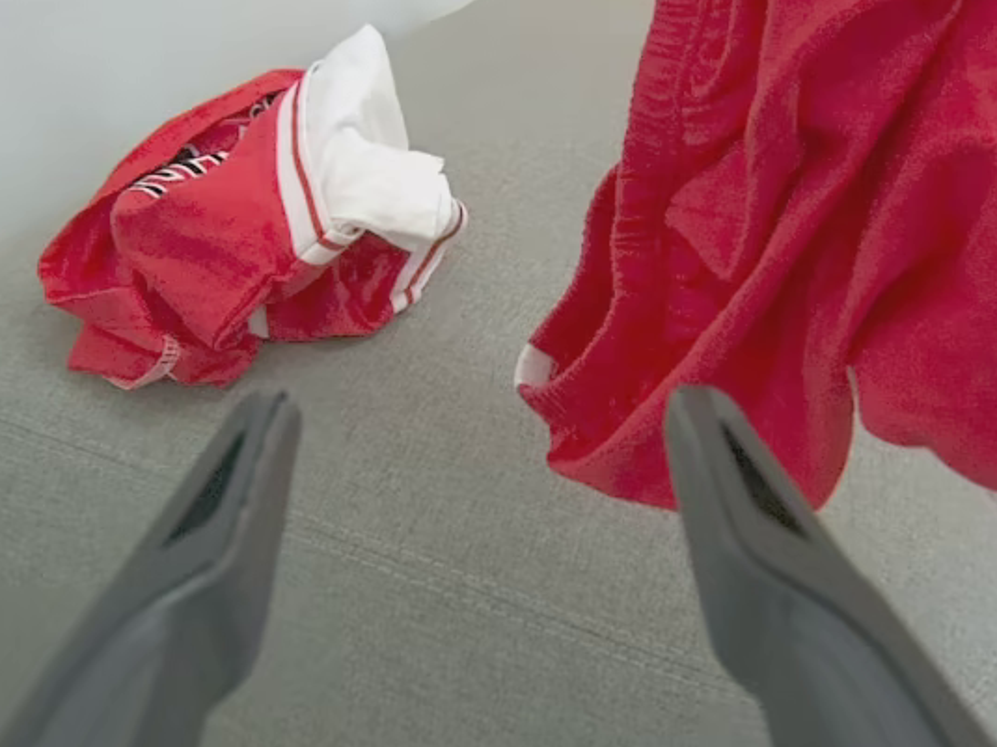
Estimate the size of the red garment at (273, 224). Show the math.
True size ≈ 16.3 cm
Edge pixels: (81, 316), (422, 153)
Size in pixels = √((422 − 81)² + (316 − 153)²) = 378 px
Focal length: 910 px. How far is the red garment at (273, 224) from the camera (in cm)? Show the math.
Depth = focal length × true size ÷ size in pixels = 910 × 16.3 ÷ 378 = 39.2 cm
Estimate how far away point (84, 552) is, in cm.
37.1
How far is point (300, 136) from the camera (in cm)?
40.2
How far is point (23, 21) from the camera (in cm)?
60.3
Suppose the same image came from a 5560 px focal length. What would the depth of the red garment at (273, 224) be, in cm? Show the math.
Depth = focal length × true size ÷ size in pixels = 5560 × 16.3 ÷ 378 = 239.8 cm
